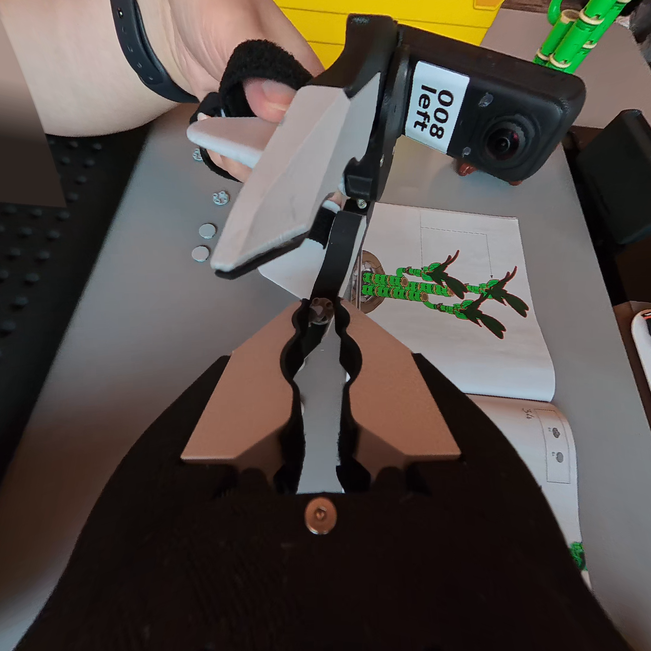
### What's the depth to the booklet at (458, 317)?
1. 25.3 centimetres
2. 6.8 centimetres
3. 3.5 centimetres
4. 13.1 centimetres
1

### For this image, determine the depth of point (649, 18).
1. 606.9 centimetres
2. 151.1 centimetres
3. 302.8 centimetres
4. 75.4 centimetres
2

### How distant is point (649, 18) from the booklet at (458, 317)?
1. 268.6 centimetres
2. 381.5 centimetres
1

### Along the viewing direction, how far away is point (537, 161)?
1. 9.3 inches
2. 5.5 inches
2

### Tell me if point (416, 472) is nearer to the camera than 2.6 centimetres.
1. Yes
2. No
2

